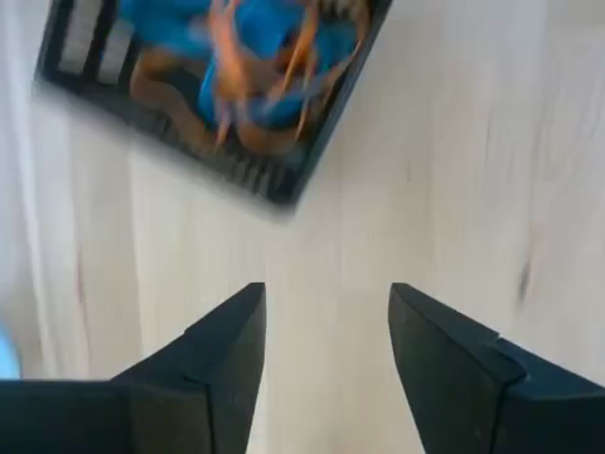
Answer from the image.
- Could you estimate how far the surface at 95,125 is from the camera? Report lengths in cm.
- 26.4 cm
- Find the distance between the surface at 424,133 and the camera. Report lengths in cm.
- 21.5 cm
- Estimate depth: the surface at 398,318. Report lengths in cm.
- 9.8 cm
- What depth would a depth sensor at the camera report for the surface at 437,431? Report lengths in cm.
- 7.9 cm
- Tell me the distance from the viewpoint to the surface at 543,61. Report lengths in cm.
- 19.6 cm
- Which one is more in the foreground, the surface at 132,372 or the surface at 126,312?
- the surface at 132,372
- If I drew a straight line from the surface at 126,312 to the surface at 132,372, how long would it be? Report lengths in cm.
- 24.5 cm
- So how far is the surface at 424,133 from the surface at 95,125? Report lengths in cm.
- 20.7 cm
